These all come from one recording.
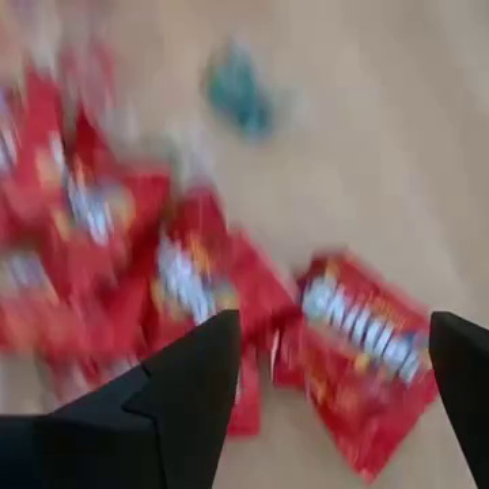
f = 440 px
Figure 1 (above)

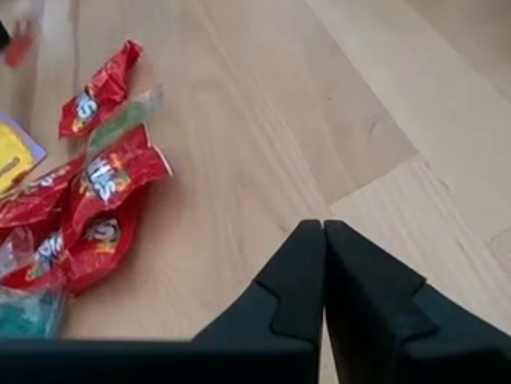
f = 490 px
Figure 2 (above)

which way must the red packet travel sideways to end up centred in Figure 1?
left
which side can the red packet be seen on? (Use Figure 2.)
left
